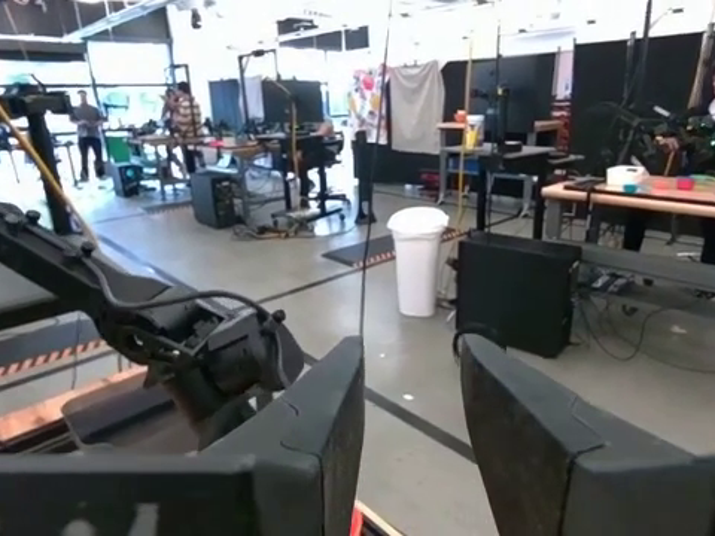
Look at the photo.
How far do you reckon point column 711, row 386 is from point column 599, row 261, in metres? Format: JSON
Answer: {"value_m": 0.8}
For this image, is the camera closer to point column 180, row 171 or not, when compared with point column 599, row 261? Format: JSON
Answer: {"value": false}
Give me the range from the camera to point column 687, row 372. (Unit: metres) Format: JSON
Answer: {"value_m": 2.3}
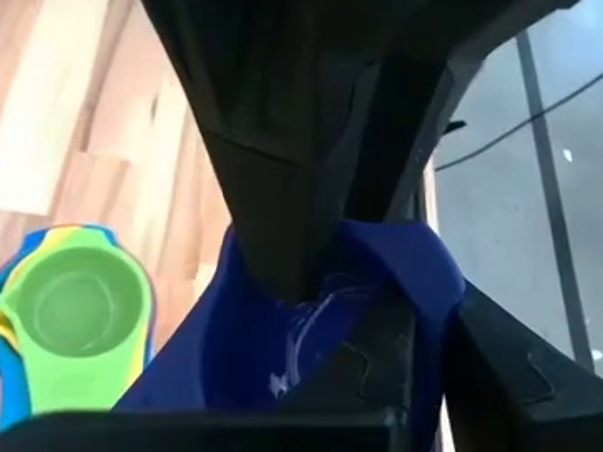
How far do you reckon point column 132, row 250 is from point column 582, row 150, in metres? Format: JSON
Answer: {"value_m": 1.9}
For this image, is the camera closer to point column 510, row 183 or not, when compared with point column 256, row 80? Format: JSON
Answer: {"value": false}
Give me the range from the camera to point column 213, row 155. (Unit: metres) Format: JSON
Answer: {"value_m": 0.1}
